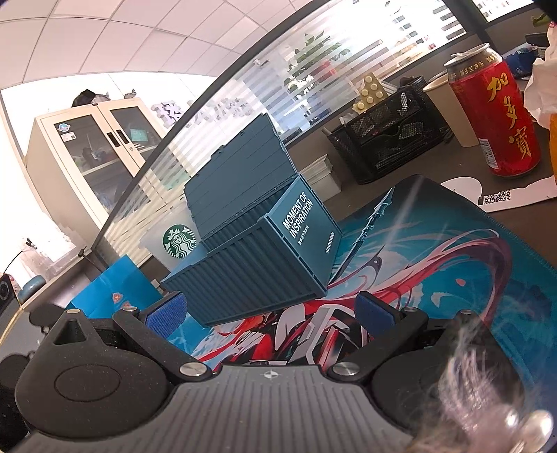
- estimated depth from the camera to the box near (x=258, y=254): 24cm.
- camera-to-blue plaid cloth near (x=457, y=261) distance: Blue plaid cloth not visible.
